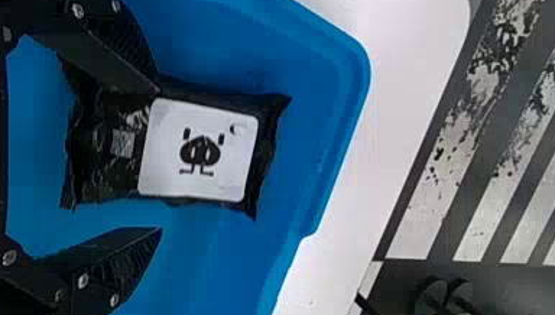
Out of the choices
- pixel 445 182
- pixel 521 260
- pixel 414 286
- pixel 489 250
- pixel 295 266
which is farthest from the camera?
pixel 521 260

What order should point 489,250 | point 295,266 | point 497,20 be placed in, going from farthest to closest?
1. point 489,250
2. point 497,20
3. point 295,266

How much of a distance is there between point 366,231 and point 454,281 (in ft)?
7.824

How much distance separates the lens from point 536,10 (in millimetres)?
1697

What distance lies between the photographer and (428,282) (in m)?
2.078

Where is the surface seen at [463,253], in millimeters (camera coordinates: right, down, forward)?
(1287, 667, 2199)

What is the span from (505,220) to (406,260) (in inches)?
42.13

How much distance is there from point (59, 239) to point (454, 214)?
217.9cm

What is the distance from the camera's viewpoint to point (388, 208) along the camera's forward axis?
35.5cm

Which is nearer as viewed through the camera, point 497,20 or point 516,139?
point 497,20

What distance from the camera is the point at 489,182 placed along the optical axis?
2.057 metres

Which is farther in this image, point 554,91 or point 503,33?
point 554,91

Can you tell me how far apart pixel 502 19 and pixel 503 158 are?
906mm

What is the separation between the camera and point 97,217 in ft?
0.694

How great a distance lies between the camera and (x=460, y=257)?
2196mm

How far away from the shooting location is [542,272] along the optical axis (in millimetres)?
3169

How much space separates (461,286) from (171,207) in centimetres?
265.8

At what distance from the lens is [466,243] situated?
216.8 centimetres

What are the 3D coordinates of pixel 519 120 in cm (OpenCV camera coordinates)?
(153.1, -23.5, 199.1)

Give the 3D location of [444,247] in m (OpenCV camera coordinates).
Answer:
(1.072, 0.581, 2.037)

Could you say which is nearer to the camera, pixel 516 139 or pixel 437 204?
pixel 437 204

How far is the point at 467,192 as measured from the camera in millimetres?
1960

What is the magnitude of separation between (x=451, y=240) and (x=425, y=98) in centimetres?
207.2
